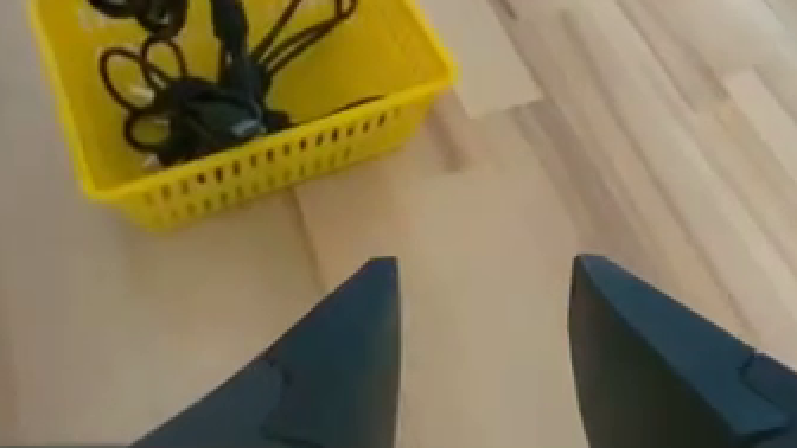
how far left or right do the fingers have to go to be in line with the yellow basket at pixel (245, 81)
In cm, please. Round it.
9 cm left
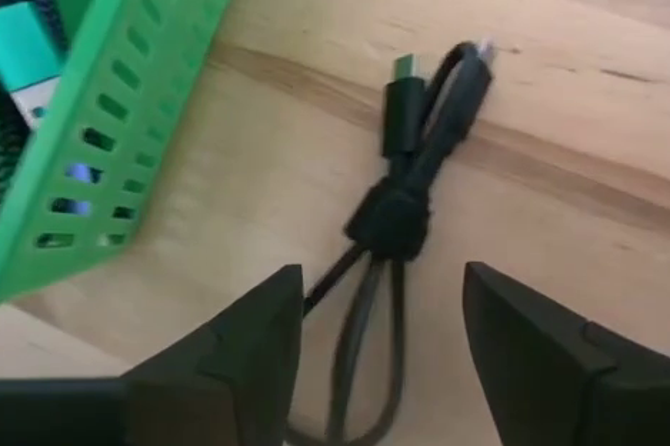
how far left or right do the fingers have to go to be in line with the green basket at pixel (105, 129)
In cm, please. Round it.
6 cm left
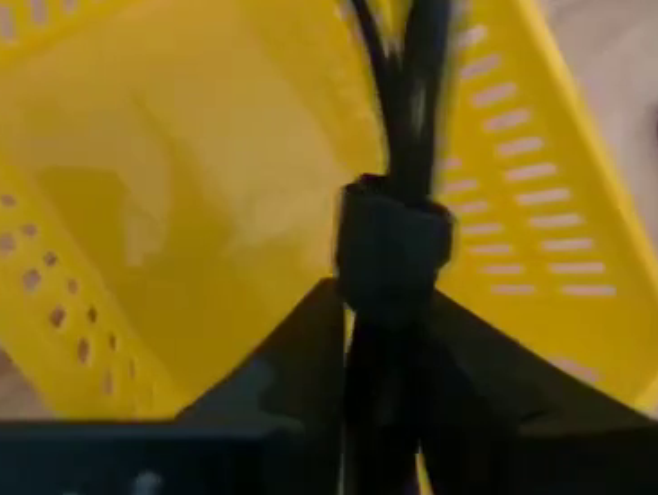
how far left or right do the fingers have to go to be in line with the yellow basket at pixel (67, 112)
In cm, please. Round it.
7 cm left
